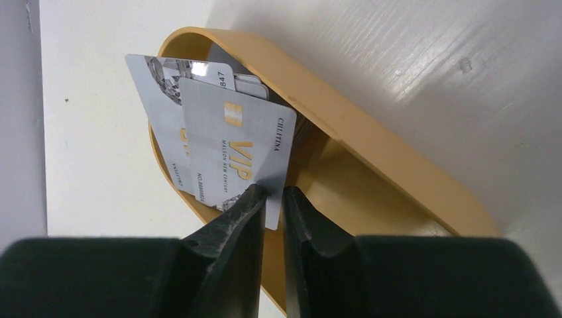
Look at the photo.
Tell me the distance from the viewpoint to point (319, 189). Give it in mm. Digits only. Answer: 164
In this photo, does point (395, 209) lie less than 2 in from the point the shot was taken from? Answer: no
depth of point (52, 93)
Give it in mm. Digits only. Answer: 394
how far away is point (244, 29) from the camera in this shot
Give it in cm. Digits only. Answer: 17
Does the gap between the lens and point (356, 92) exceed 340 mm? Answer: no
